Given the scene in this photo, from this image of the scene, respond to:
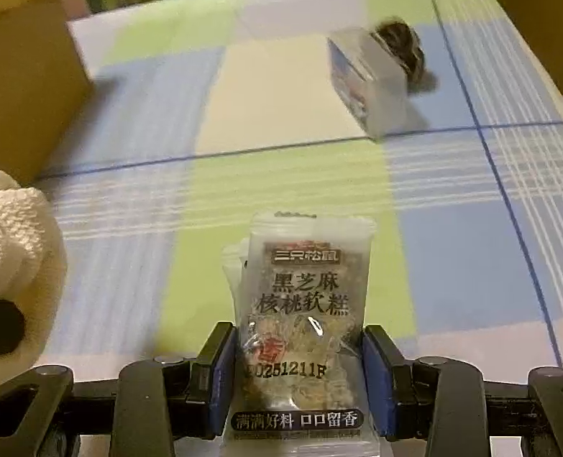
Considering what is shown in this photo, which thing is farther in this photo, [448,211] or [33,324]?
[448,211]

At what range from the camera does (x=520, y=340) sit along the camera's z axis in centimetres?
26.4

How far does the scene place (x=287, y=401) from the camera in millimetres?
128

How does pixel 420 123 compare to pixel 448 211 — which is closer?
pixel 448 211

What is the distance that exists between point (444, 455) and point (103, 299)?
29.8cm

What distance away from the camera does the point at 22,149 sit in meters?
0.403

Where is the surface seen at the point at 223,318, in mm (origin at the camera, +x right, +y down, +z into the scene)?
(-33, 52, 308)

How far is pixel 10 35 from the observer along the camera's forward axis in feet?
1.222

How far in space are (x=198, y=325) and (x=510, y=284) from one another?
18.2cm

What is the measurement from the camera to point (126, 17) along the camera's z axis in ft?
2.056

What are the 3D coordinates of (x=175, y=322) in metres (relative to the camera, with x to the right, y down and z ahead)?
(-0.063, 0.056, 0.311)

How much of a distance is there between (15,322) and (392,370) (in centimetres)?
12.8

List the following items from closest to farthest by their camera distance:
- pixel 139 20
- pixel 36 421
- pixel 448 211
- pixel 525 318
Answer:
1. pixel 36 421
2. pixel 525 318
3. pixel 448 211
4. pixel 139 20

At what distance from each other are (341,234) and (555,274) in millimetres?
199

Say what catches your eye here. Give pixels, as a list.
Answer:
- clear snack packet (303, 322)

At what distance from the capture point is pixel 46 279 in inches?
7.18

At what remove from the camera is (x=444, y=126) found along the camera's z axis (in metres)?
0.393

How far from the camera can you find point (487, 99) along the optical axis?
40.7 cm
